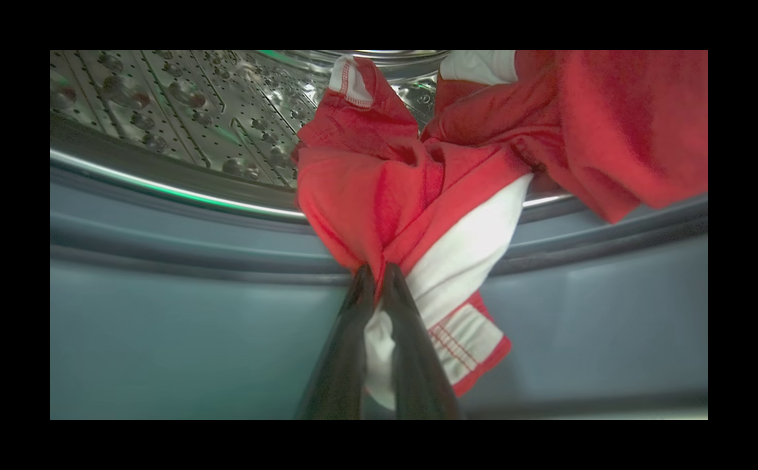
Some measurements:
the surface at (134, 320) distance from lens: 8.3 cm
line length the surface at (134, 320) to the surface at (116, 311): 0.7 cm
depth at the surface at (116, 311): 8.2 cm
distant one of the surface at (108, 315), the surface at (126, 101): the surface at (126, 101)
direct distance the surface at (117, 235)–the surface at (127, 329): 3.7 cm
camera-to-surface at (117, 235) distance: 9.0 cm
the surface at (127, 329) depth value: 8.1 cm
